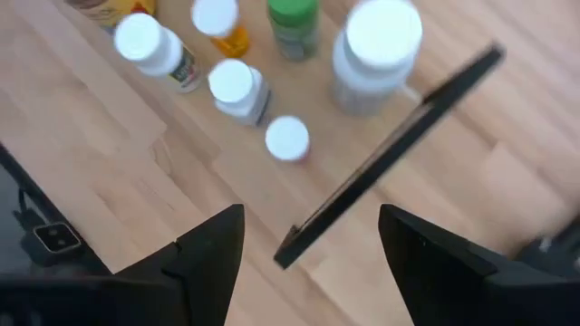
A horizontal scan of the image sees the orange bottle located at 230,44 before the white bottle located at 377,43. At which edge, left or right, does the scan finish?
right
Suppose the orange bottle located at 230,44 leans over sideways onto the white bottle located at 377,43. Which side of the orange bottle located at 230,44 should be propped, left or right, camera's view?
right
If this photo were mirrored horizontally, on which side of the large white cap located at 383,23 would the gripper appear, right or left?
right
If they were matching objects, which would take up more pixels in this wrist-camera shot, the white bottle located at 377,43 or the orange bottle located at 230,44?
the white bottle
